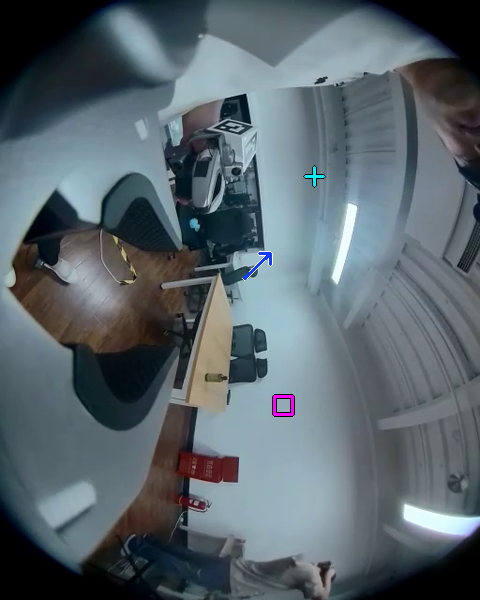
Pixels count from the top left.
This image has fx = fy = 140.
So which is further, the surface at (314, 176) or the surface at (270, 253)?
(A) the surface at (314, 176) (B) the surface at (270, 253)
(B) the surface at (270, 253)
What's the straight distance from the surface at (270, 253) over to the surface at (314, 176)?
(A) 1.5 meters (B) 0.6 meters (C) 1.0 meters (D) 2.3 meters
(A) 1.5 meters
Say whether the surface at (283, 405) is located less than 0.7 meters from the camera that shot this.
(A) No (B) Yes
(A) No
